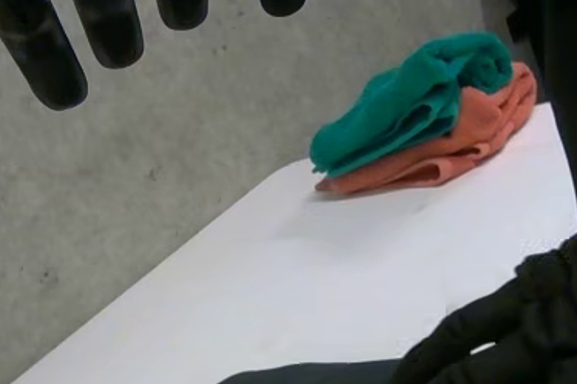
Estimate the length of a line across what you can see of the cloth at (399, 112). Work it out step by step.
Physical span ≈ 23.6 cm
Opposite edges: (316, 166), (504, 45)
Apparent span = √((504 − 316)² + (166 − 45)²) = 224 px
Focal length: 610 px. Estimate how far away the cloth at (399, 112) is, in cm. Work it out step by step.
Depth = focal length × physical span ÷ apparent span = 610 × 23.6 ÷ 224 = 64.3 cm
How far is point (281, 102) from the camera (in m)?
1.036
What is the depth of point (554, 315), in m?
0.202
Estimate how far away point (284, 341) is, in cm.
48.6
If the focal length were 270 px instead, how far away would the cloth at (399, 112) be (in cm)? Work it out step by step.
Depth = focal length × physical span ÷ apparent span = 270 × 23.6 ÷ 224 = 28.4 cm
